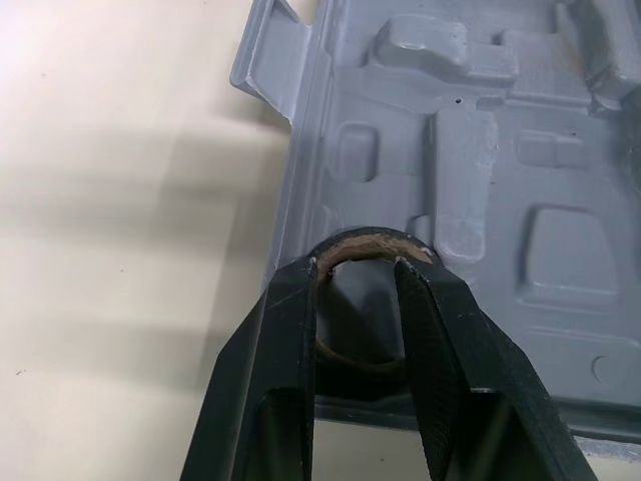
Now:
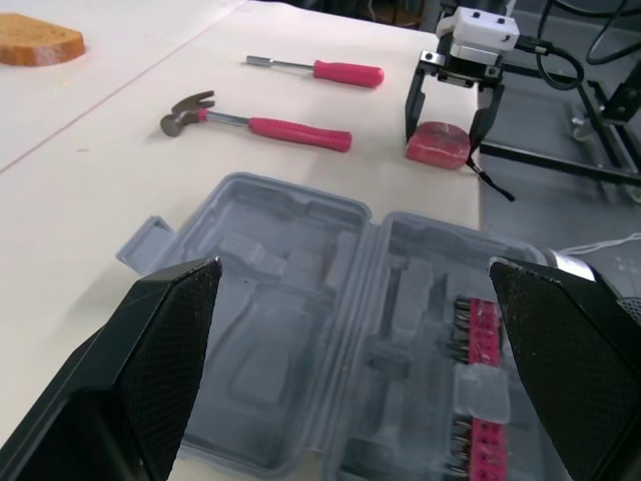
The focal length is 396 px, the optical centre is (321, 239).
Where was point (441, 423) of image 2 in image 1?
out of view
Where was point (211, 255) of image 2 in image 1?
[377, 61]
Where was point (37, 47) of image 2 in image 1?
out of view
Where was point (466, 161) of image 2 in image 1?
out of view
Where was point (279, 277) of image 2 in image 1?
[513, 82]
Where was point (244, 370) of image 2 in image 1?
[538, 256]
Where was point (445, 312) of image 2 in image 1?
out of view
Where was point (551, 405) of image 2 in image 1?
on the gripper
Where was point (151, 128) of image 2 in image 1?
out of view
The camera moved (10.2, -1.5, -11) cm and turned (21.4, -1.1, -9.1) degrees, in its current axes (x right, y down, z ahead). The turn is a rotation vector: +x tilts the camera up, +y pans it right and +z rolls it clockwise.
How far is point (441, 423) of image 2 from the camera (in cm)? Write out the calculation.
In image 1: out of view, so can't triangulate
Depth ~ 20.4 cm
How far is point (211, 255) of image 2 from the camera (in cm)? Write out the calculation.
In image 1: (377, 61)
Lens distortion: small
Without the rotation = (377, 61) rotated by (-21.4, 1.1, 9.1) degrees = (394, 229)
Disparity in x = 394 - 211 = 183 px
Pixels from centre = 394 - 321 = 73 px
Depth = (focal length * move right - pixels from centre * move ahead) / disparity = (396 * 10.2 - 73 * (-11)) / 183 = (4039.2 - (-803)) / 183 = 4842.2 / 183 = 26.5 cm
